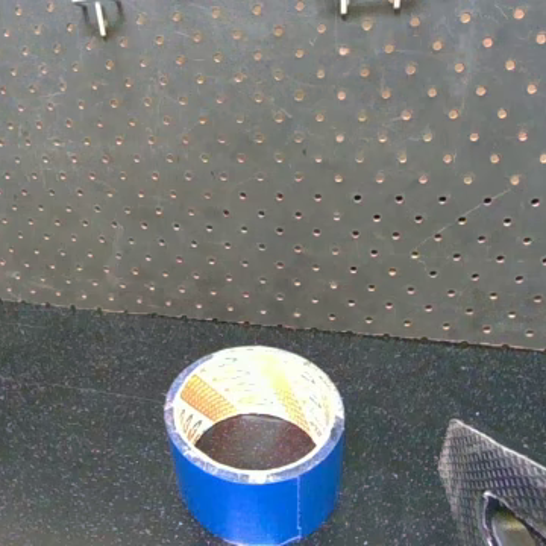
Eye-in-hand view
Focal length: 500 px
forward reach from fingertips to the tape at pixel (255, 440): 14 centimetres
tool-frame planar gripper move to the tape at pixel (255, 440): right 2 centimetres and down 15 centimetres
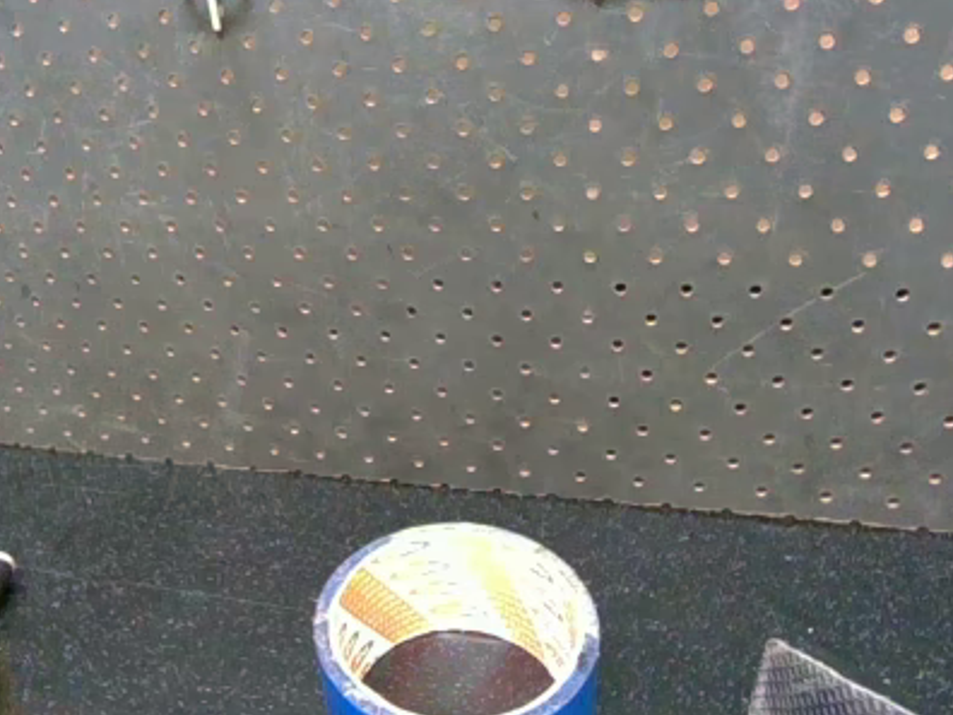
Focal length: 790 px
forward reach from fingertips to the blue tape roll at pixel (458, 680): 14 centimetres
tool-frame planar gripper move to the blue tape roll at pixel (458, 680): right 2 centimetres and down 15 centimetres
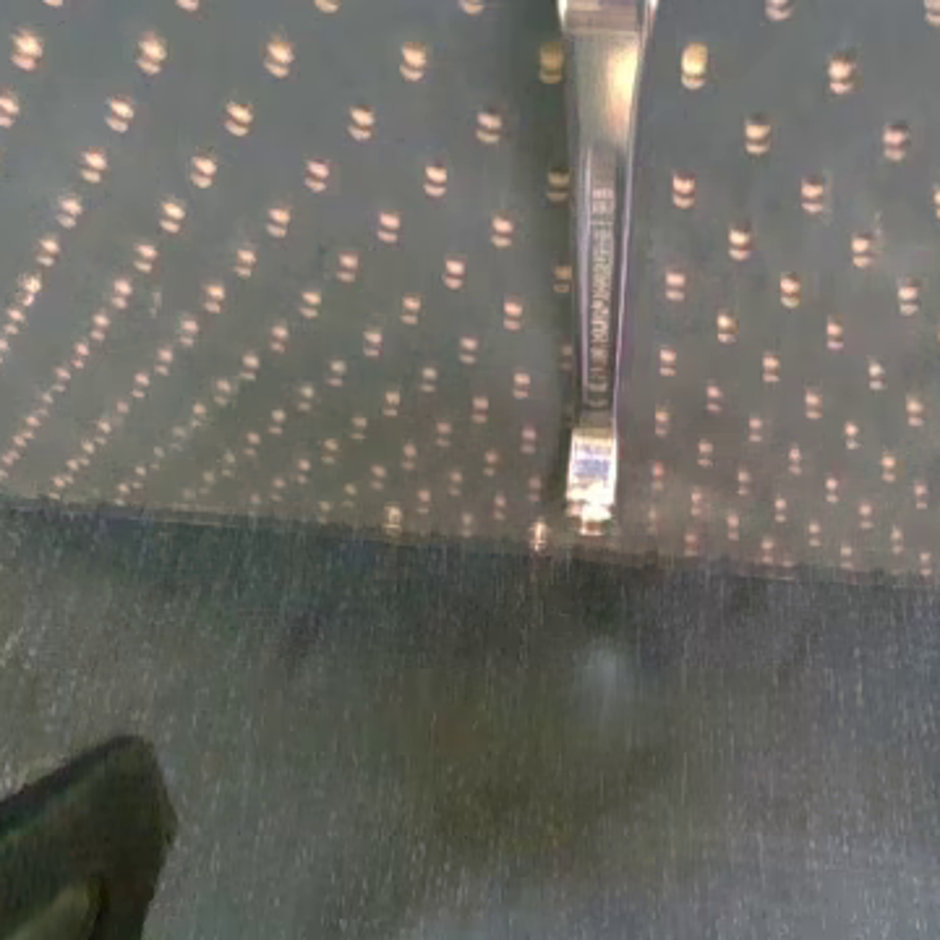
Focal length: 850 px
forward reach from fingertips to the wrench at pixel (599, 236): 12 centimetres
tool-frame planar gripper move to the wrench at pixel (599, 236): right 0 centimetres and up 4 centimetres
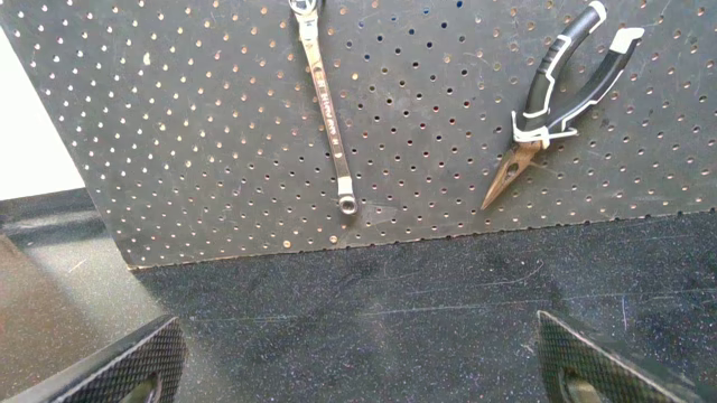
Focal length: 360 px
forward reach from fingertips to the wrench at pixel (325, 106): 24 centimetres
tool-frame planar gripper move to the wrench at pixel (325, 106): left 4 centimetres and up 1 centimetre
